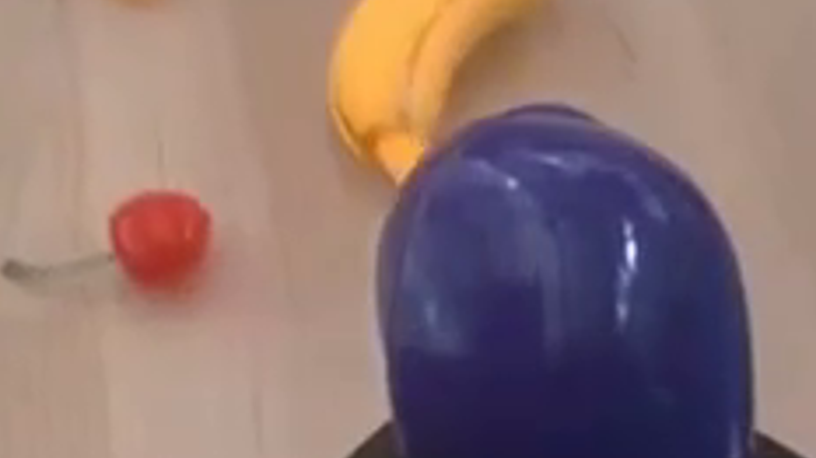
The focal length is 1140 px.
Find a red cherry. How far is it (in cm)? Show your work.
Position in the image: (155, 225)
Edge pixels: (110, 237), (208, 237)
Apparent size = 208 - 110 = 98 px
Real size ≈ 2.4 cm
Distance from the camera = focal length × real size / apparent size = 1140 × 2.4 / 98 = 27.9 cm
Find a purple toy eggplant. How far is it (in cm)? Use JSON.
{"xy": [562, 288], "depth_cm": 7.8}
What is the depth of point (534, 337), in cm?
7.8
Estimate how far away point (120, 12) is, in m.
0.34
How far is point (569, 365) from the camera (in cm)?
7.8
